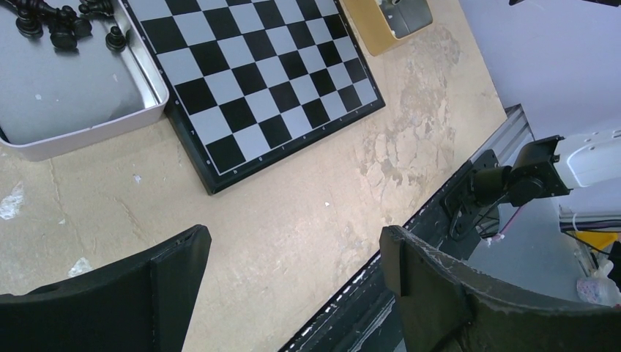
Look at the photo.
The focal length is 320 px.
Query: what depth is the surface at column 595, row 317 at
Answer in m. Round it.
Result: Around 0.04 meters.
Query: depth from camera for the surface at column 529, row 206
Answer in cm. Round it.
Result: The depth is 67 centimeters.
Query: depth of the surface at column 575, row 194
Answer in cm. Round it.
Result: 73 centimeters from the camera.
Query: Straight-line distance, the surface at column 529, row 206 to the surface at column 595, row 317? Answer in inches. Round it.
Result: Roughly 30 inches.
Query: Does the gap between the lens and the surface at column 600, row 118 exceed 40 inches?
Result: no
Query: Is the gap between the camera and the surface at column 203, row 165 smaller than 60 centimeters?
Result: yes
